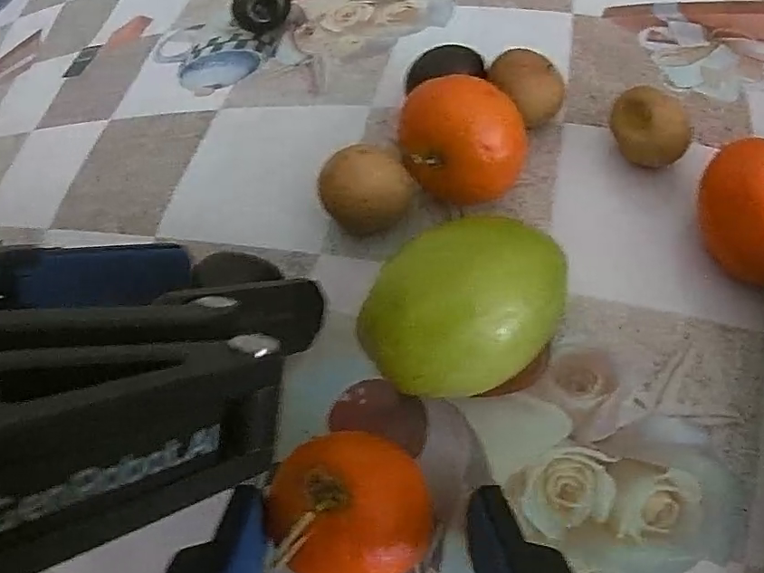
1. Any idea how wide the large green fruit at pixel (463,310) is?
about 49 millimetres
